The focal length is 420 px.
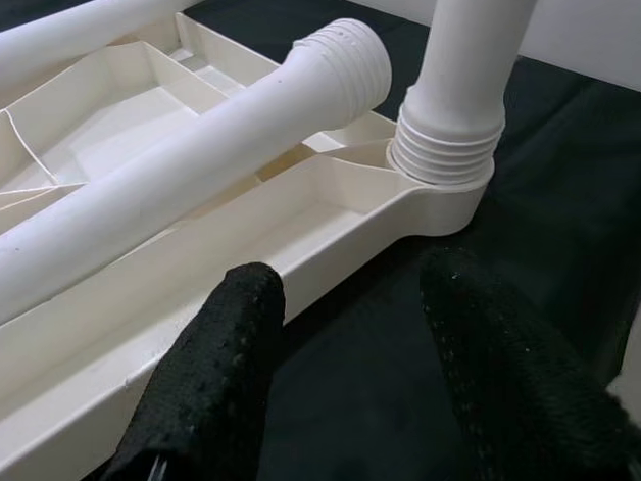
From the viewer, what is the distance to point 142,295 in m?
0.231

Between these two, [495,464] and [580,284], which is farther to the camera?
[580,284]

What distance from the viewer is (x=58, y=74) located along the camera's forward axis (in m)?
0.343

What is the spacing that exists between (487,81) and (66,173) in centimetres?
29.5

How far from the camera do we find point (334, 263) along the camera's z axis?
219 millimetres

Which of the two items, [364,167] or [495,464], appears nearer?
[495,464]

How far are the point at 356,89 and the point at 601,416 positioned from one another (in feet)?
0.720

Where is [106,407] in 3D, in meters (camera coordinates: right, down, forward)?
(-0.082, 0.064, 0.160)

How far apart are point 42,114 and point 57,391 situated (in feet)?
0.764

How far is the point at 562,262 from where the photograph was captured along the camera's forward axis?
0.251 metres

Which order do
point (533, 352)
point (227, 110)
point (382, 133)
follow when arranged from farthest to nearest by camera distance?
point (382, 133) → point (227, 110) → point (533, 352)

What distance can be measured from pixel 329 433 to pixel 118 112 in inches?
12.85

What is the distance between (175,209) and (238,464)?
172 millimetres

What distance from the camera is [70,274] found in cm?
20.0

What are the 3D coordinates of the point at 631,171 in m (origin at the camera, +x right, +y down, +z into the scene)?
(0.235, -0.052, 0.311)

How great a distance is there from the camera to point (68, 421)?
152 millimetres

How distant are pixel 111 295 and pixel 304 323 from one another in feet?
0.339

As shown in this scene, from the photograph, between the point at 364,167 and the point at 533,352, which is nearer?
the point at 533,352

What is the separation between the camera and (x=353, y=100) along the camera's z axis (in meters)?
0.247

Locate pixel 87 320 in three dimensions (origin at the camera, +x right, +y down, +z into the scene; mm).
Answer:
(-120, 41, 217)

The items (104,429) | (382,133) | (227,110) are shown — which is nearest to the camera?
(104,429)

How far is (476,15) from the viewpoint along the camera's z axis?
182 millimetres

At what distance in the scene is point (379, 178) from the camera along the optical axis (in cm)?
25.4
